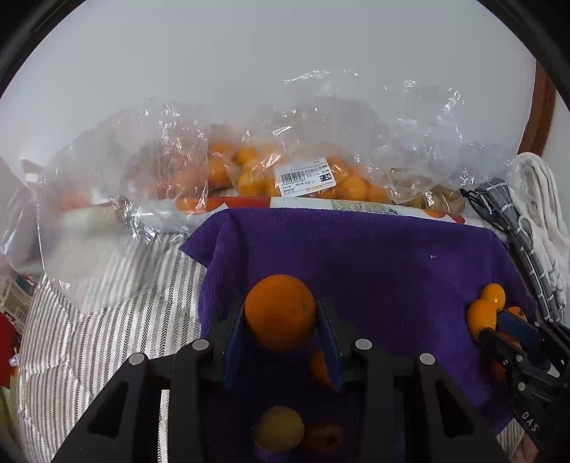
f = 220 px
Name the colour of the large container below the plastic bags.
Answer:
Dark purple
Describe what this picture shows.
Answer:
A black gripper holds a round orange fruit over a purple container with more fruit in it, while clear plastic bags of orange fruit lie behind it and part of another gripper shows on the right.
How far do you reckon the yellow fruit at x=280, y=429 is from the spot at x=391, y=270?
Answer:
15.0 cm
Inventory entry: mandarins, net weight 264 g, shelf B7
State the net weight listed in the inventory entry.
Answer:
The net weight listed is 264 g.
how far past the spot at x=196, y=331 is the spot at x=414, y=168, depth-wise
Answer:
8.4 cm
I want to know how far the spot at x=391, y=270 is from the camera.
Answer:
17.1 cm
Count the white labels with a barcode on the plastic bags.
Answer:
There is one white barcode label.
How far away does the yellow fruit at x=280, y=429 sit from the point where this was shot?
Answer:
7.7 cm
